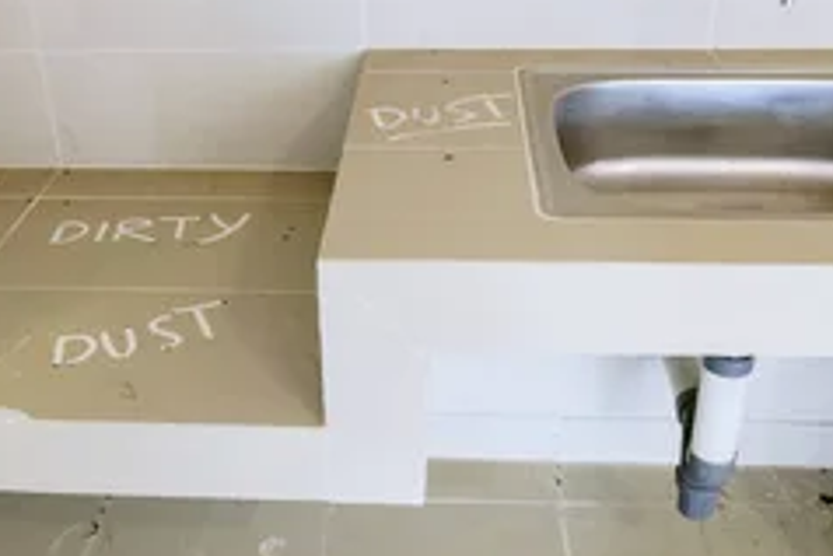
Which is further off, the tiled countertop located at column 491, row 204 or the white pvc drain pipe?
=> the white pvc drain pipe
Set the gripper width for the white pvc drain pipe: how wide is it?
=> 0.07 m
What's the range from the camera to the stainless steel sink?
=> 1.27 m
